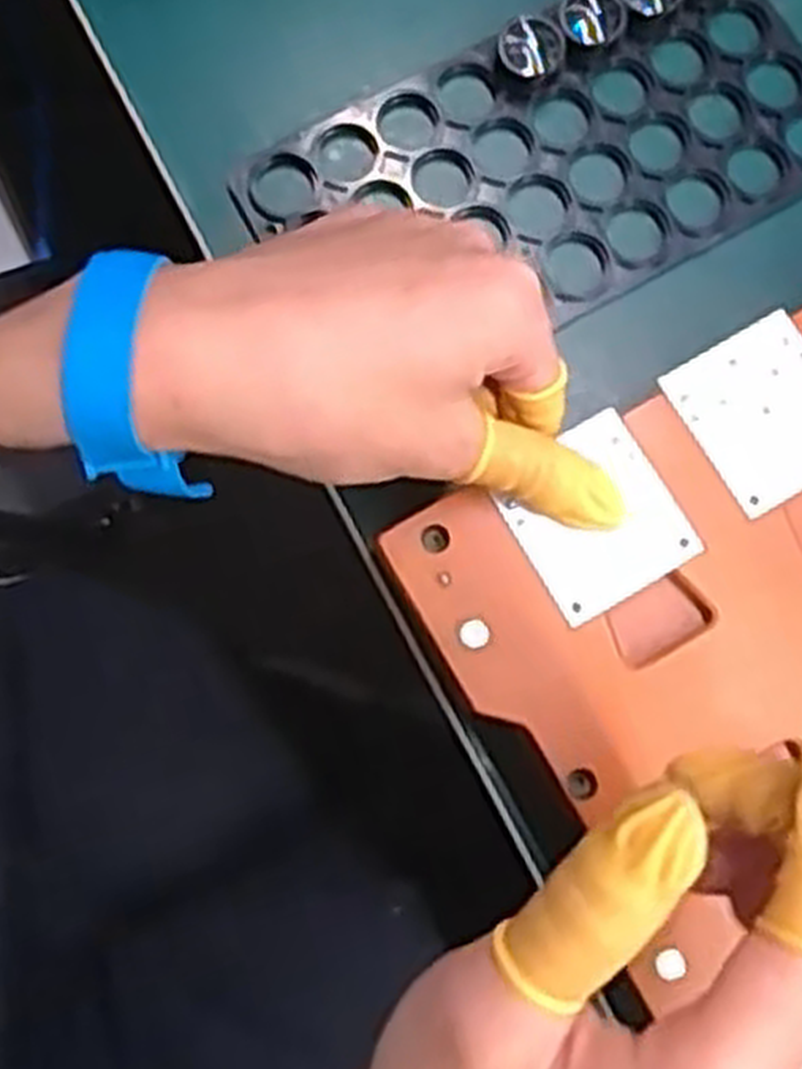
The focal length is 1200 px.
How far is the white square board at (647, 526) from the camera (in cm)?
34.2
